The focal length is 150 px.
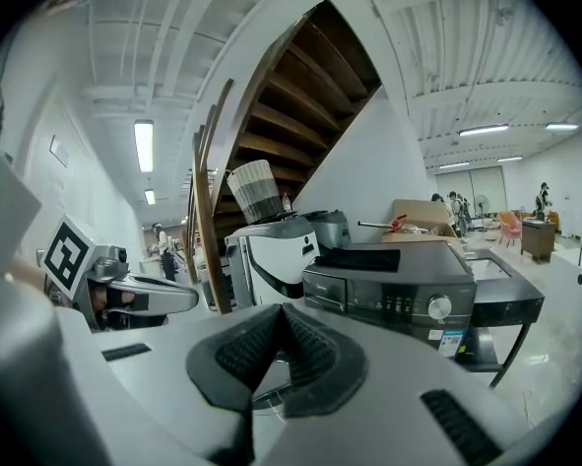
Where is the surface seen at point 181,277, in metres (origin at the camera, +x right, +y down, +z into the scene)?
(-3.158, 1.289, 3.632)

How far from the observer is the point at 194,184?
4.982ft

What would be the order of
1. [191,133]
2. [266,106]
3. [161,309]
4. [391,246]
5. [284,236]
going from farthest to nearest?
[191,133]
[266,106]
[284,236]
[391,246]
[161,309]

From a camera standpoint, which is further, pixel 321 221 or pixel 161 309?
pixel 321 221

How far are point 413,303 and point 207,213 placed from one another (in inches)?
73.71

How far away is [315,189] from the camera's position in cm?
207.7

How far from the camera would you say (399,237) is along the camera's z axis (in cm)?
92.9

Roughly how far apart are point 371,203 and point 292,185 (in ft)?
3.756

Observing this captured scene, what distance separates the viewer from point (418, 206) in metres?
1.282

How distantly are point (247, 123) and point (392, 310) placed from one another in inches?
59.14

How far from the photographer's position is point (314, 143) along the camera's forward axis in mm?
1608

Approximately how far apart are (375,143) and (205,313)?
3.154 meters

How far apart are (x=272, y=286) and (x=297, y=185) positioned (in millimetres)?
1681

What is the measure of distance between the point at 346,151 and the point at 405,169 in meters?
0.748

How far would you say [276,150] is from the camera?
4.686 ft

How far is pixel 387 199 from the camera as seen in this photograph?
1.543m

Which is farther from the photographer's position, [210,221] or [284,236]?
[210,221]

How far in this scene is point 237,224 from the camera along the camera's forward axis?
6.831 ft

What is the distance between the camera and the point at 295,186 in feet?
7.300

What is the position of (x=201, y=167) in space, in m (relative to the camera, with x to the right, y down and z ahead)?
(-1.037, -0.756, 1.488)

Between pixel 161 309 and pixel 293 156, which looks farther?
pixel 293 156

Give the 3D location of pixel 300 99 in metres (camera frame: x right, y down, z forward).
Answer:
(0.092, -1.167, 1.048)

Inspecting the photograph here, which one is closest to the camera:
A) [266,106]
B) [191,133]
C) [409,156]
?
[266,106]
